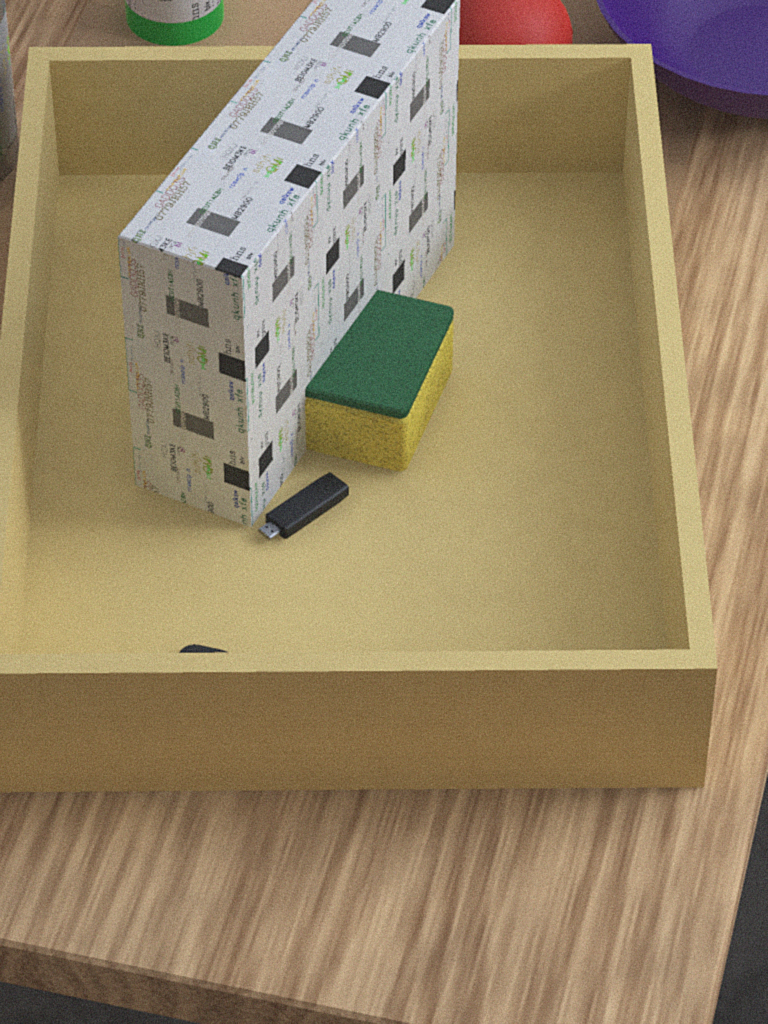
The distance separating the box at 285,243 and the plug at 304,507 is roughly 0.13 m.
Of the two, the box at 285,243 and pixel 607,213, the farther is pixel 607,213.
A straight line from pixel 617,629 to pixel 443,150 would be 0.26 m long.
The plug at 304,507 lies at roughly 1.50 m from the camera.
Along the camera's viewing axis, pixel 524,47 is 1.62 m out.
